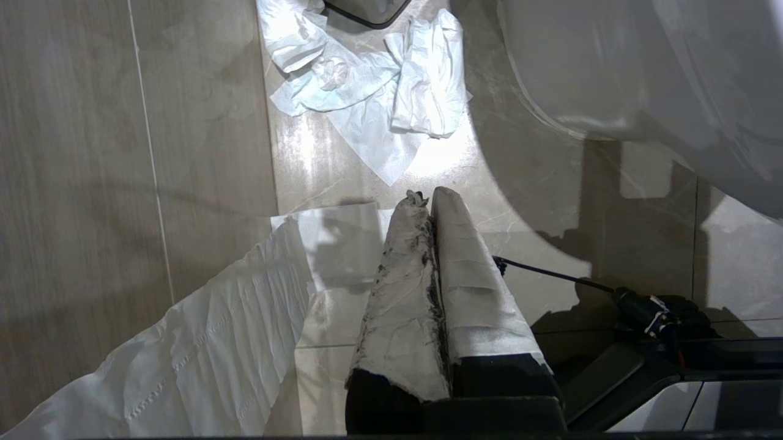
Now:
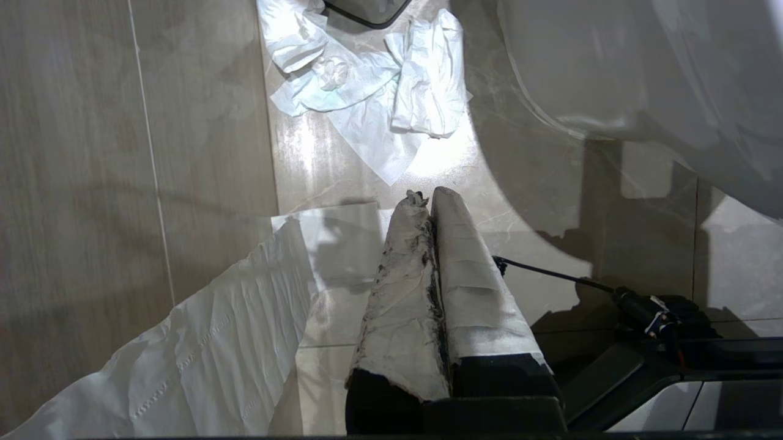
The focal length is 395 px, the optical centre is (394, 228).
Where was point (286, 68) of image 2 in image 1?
[286, 68]
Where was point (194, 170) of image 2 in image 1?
[194, 170]
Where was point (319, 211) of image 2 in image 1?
[319, 211]
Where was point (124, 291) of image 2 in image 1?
[123, 291]
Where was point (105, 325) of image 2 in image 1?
[104, 325]
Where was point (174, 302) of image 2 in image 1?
[173, 302]
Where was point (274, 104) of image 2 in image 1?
[273, 104]
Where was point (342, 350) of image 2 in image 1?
[342, 350]
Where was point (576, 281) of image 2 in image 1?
[576, 281]
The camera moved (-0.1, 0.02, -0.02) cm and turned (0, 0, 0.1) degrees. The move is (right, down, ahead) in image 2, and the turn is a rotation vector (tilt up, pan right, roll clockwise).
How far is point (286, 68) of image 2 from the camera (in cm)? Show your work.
Match in image 1: (286, 68)
Lens distortion: small
Corrected for the turn = (286, 68) rotated by (0, 0, -0.1) degrees = (286, 68)
Shift in x = 286 − 286 = 0 px, too small to triangulate
Depth by eye ≈ 52.9 cm
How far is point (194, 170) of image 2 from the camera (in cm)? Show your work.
Match in image 1: (194, 170)
Lens distortion: small
Corrected for the turn = (194, 170) rotated by (0, 0, -0.1) degrees = (194, 170)
Shift in x = 194 − 194 = 0 px, too small to triangulate
Depth by eye ≈ 36.2 cm
